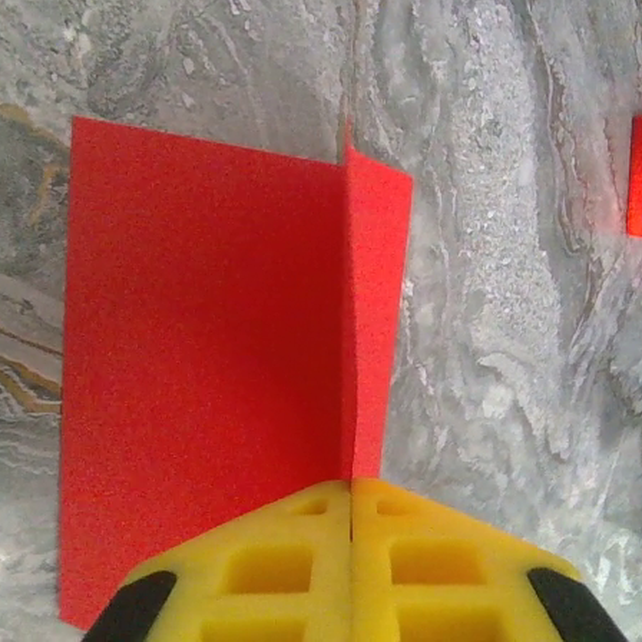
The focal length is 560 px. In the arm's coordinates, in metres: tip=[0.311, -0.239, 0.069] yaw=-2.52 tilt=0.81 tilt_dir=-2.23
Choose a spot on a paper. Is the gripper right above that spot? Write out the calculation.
Paper: at (202, 371)
Spot straight below the gripper: (211, 430)
Offset right in the image ≈ -0.001 m
Offset up in the image ≈ 0.013 m
Image right, in the arm's axes = (cos(yaw), sin(yaw)) = (cos(-2.52), sin(-2.52)) = (-0.813, -0.582)
Image up, in the arm's axes = (-sin(yaw), cos(yaw)) = (0.582, -0.813)
Move = offset right × image right + offset up × image up = -0.001 × (-0.813, -0.582) + 0.013 × (0.582, -0.813) = (0.008, -0.010) m
Target = tip + move = (0.311, -0.239) + (0.008, -0.010) = (0.319, -0.249) m
Distance to move = √(0.008² + (-0.010)²) = 0.013 m
Lined up (within 0.02 m)? 0.013 < 0.02, so yes
